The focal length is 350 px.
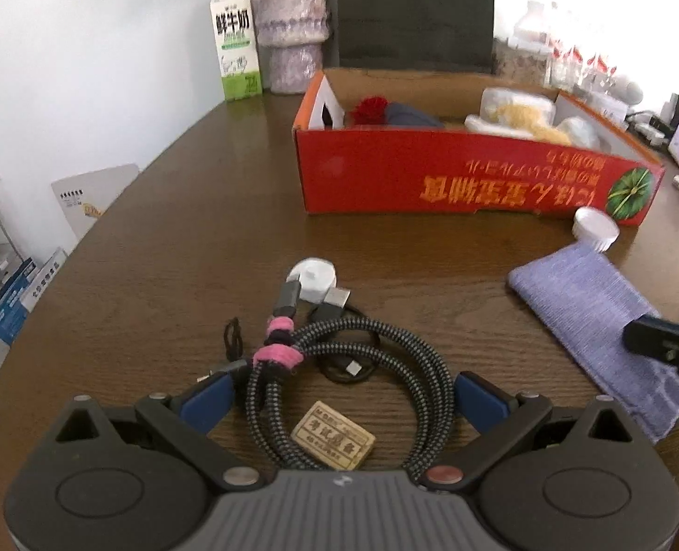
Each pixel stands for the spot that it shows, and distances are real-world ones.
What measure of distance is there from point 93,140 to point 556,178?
104.0 cm

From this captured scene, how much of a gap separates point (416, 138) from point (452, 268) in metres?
0.088

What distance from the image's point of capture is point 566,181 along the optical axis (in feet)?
0.730

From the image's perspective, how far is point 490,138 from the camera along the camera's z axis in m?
0.205

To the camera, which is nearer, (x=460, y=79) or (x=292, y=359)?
(x=292, y=359)

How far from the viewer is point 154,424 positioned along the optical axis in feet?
0.239

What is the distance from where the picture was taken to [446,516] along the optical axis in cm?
4.5

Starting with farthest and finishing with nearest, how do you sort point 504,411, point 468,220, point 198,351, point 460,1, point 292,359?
point 460,1, point 468,220, point 198,351, point 292,359, point 504,411

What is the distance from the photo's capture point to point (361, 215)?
26.0 centimetres

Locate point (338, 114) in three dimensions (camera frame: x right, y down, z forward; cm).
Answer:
(-0.2, -18.8, 37.5)

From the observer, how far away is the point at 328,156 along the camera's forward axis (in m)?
0.224

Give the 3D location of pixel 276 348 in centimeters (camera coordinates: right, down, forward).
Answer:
(-2.7, 3.1, 14.3)

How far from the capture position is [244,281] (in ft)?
0.717

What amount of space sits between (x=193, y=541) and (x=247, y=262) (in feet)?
0.668

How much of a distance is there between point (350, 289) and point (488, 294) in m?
0.085

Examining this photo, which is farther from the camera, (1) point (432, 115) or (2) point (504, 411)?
(1) point (432, 115)

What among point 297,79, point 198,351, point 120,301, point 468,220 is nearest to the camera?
point 198,351

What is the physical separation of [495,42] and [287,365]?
590 mm

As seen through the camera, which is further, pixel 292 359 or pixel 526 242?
pixel 526 242

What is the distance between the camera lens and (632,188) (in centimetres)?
21.5

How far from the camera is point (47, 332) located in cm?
19.4

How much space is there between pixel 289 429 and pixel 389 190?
6.80 inches

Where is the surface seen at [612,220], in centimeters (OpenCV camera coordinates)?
(24.9, -5.4, 24.3)
